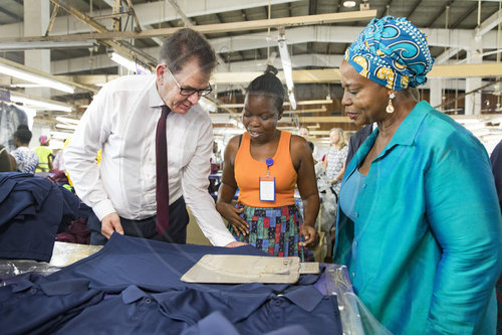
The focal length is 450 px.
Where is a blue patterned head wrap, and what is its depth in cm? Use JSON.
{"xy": [392, 53], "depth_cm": 139.8}
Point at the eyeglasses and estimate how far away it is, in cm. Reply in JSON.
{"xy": [190, 90], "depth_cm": 174.6}
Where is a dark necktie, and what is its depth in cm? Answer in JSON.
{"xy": [162, 174], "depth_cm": 179.8}
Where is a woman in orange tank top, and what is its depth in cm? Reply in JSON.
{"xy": [264, 169], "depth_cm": 201.8}
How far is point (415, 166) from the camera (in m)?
1.343
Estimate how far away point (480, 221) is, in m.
1.257
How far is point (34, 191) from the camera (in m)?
1.626
